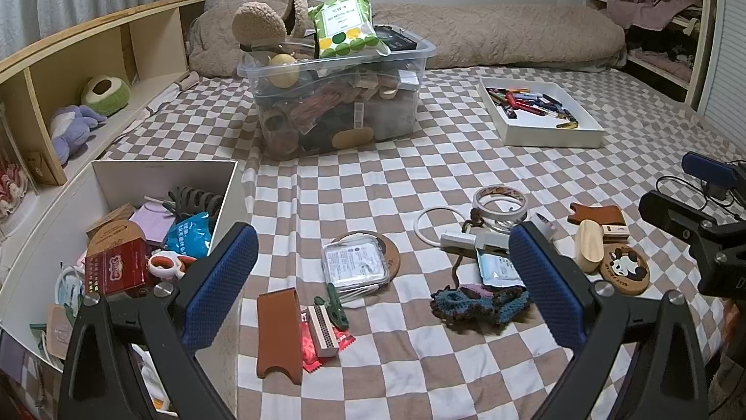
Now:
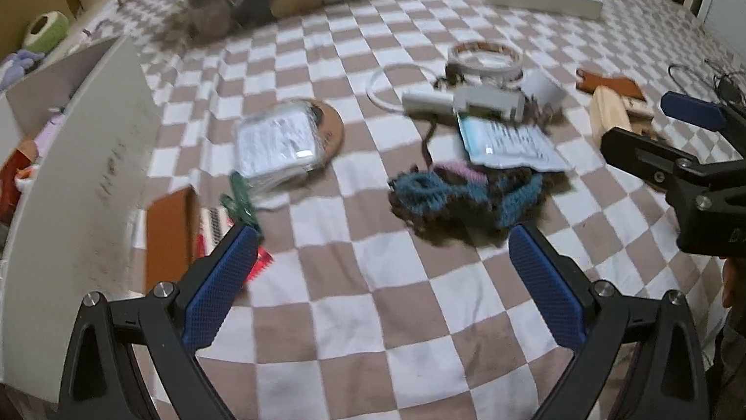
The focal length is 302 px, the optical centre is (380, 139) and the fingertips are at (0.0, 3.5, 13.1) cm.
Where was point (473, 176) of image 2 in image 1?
[484, 293]
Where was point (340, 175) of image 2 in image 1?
[398, 289]
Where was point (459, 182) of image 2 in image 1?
[476, 296]
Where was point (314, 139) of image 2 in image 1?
[382, 265]
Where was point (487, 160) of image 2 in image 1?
[494, 282]
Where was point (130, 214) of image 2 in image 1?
[238, 301]
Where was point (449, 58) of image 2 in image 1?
[473, 202]
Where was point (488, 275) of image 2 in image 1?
[490, 350]
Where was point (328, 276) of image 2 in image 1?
[392, 350]
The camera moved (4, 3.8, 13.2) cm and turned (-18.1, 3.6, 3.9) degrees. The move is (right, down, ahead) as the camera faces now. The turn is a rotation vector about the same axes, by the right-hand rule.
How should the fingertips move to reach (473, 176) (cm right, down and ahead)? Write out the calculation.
Same point in image 1: (484, 293)
Lens distortion: too large to triangulate
Depth by eye ≈ 19.7 cm
Right of the camera ≈ 6.3 cm
Down from the camera ≈ 2.5 cm
From the fingertips = (right, down, depth) − fingertips = (6.3, 2.5, 19.7) − (0.0, 3.5, 13.1) = (6.3, -1.0, 6.6) cm
Is that point where the fingertips would close? no
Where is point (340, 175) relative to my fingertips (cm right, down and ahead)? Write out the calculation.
Same point in image 1: (398, 289)
Lens distortion: too large to triangulate
Depth by eye ≈ 23.2 cm
Right of the camera = (x − centre x) × depth / focal length = (340 − 380) × 23.2 / 302 = -3.1 cm
Down from the camera = (y − centre y) × depth / focal length = (175 − 139) × 23.2 / 302 = 2.8 cm
From the fingertips = (right, down, depth) − fingertips = (-3.1, 2.8, 23.2) − (0.0, 3.5, 13.1) = (-3.1, -0.7, 10.1) cm
Is that point where the fingertips would close? no
